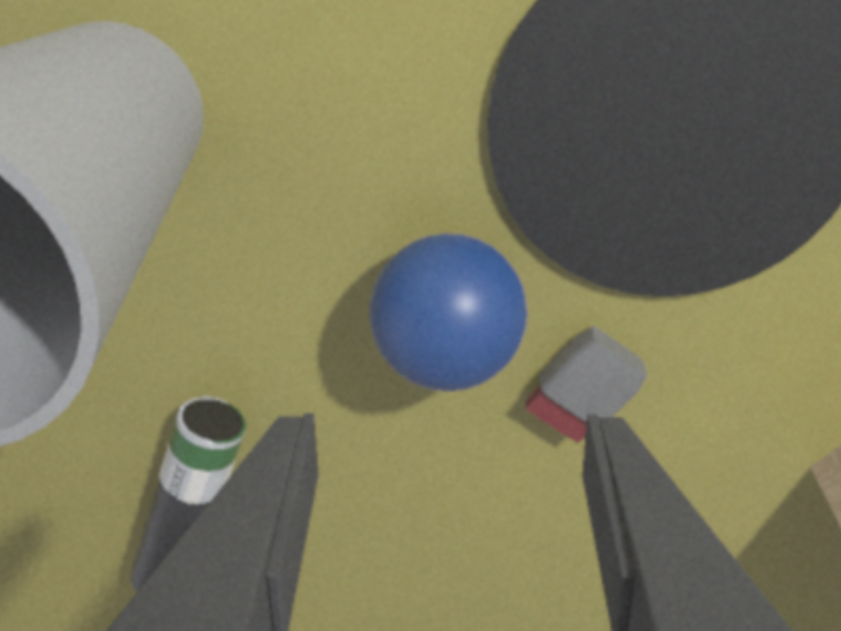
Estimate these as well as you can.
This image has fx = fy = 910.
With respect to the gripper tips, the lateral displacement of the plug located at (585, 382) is 4.0 cm right.
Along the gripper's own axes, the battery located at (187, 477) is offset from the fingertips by 8.0 cm left, 11.7 cm down and 12.9 cm forward.
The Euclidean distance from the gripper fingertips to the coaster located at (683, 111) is 15.6 cm.
